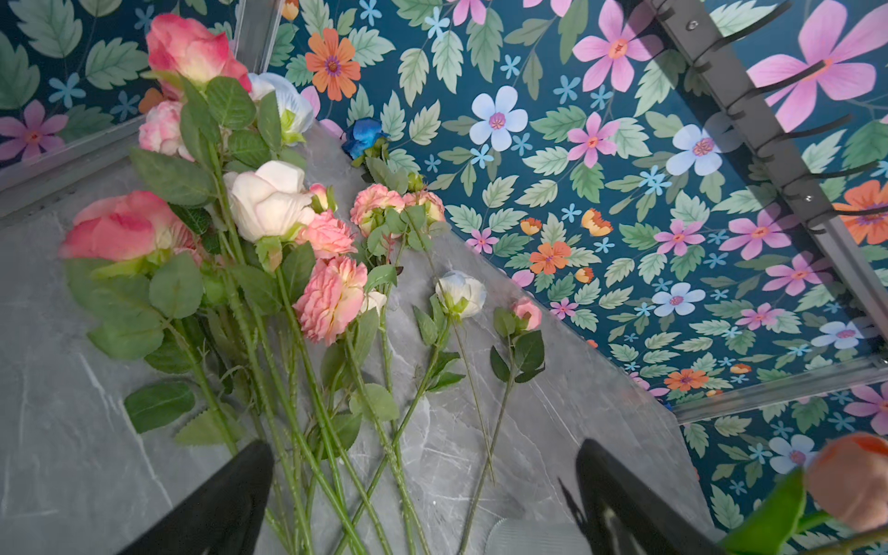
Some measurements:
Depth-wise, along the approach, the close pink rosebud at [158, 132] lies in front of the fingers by 20.2 cm.
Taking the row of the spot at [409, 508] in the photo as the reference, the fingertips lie above it.
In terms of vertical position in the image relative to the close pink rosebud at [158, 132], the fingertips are further down.
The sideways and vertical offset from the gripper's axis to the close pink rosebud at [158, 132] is 21.1 cm to the left and 7.6 cm up.
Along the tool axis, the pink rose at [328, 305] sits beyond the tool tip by 16.3 cm.
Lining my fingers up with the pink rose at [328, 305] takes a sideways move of 8.6 cm to the left.
